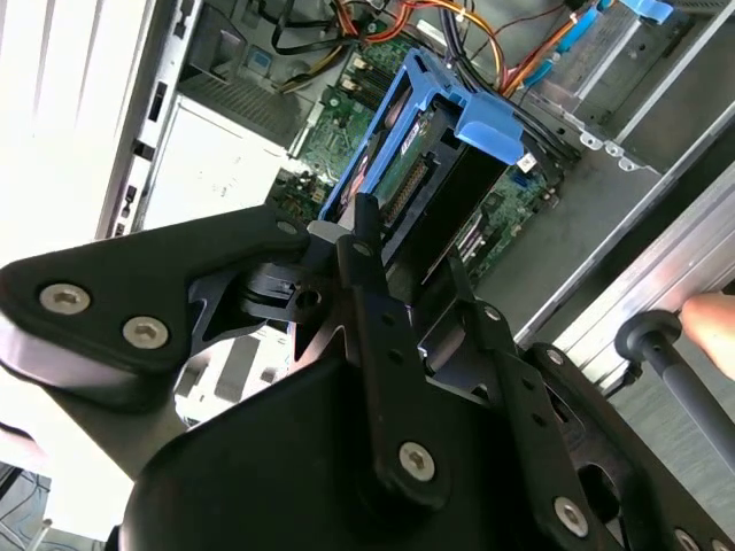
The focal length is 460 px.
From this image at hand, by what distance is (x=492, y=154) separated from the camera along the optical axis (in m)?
0.125

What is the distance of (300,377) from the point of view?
0.079 m

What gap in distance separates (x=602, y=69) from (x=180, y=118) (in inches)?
10.93

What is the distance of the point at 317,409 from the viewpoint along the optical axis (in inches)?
2.92

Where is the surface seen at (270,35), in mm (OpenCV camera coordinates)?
(-87, -215, 408)

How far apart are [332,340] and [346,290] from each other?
0.036 ft

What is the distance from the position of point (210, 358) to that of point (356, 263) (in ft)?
1.854

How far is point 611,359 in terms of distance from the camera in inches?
23.90

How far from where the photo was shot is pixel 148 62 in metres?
0.273

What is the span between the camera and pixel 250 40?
41.1 centimetres

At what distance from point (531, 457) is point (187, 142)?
303 millimetres

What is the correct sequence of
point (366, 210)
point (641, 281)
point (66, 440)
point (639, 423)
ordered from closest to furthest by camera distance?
1. point (66, 440)
2. point (366, 210)
3. point (641, 281)
4. point (639, 423)

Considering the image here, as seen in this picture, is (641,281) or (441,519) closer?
(441,519)

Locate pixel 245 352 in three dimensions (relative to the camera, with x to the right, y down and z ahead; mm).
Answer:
(-142, 94, 533)

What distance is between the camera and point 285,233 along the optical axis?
0.352 feet

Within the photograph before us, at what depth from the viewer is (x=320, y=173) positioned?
1.526 ft

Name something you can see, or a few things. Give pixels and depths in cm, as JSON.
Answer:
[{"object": "disk", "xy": [427, 185], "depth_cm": 13.3}]

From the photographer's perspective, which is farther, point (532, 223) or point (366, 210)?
point (532, 223)
